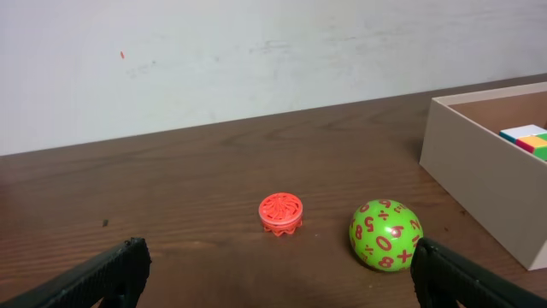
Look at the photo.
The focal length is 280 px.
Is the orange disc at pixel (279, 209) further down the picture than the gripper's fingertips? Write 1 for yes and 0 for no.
0.

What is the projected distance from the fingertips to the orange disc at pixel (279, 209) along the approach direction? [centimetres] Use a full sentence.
The remaining forward travel before the fingers are even with the orange disc at pixel (279, 209) is 19.0 centimeters.

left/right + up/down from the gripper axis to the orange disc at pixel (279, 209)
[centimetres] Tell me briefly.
You'd move 0.5 centimeters to the right and 12.6 centimeters down.

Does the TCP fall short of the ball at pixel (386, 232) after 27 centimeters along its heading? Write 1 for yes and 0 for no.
0

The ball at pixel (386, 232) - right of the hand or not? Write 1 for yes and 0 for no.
1

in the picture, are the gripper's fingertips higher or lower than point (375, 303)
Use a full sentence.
In the picture, the gripper's fingertips appear higher than point (375, 303).

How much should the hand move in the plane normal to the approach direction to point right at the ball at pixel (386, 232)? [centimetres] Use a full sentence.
Move the gripper 9.5 centimeters to the right and 9.0 centimeters down.

